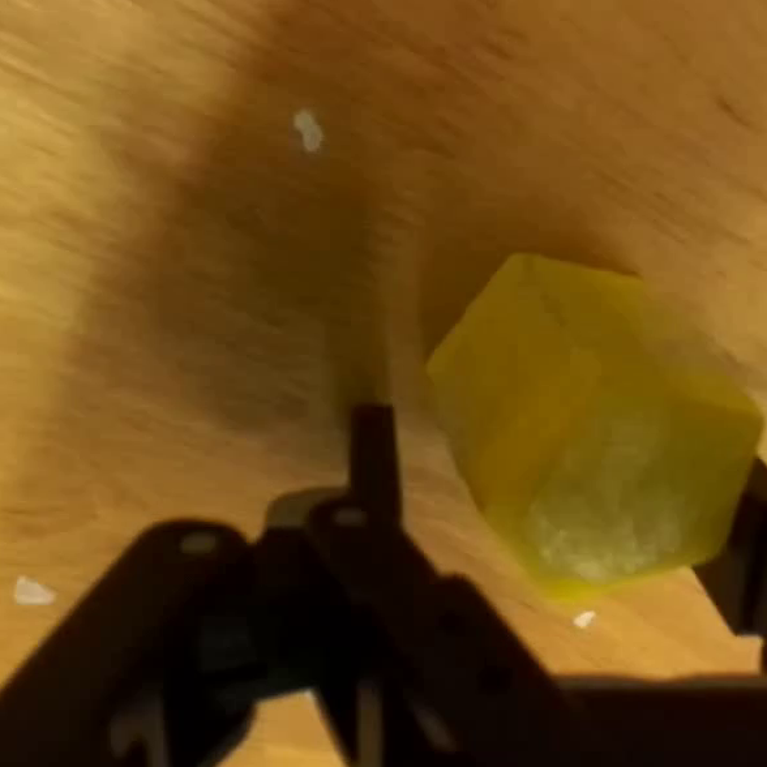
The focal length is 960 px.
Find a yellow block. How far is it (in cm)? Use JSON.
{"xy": [607, 425], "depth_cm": 11.5}
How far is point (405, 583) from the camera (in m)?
0.102
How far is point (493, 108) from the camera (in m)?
0.145
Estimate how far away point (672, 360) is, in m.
0.124
